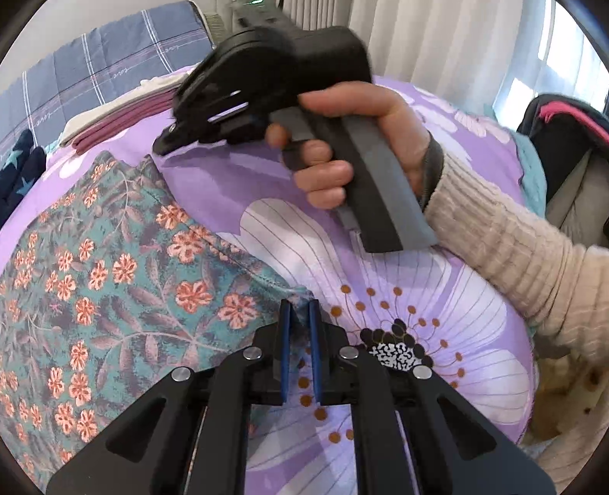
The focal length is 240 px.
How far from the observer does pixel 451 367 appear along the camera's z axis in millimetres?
108

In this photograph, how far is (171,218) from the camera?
0.451 feet

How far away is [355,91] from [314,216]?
0.09 m

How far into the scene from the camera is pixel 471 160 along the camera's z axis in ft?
0.71

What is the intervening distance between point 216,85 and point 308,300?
0.395 feet

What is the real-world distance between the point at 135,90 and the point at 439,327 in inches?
21.60

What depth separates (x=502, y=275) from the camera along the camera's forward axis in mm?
130

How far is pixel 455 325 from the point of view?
0.12 meters

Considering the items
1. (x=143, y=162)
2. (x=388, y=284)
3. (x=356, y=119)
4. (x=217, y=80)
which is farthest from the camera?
(x=143, y=162)

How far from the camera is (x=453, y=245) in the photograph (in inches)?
5.78

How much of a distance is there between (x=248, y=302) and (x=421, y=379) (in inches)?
3.49

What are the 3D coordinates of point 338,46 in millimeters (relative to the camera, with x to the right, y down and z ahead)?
(17, -99, 84)

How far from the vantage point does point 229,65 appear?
8.3 cm

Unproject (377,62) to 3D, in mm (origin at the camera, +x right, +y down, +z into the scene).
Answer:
(317, -798, 759)

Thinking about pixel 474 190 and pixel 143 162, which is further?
pixel 143 162

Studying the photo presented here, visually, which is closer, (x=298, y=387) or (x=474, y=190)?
(x=298, y=387)

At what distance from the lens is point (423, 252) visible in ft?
0.50

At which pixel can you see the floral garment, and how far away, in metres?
(111, 275), 0.115 metres
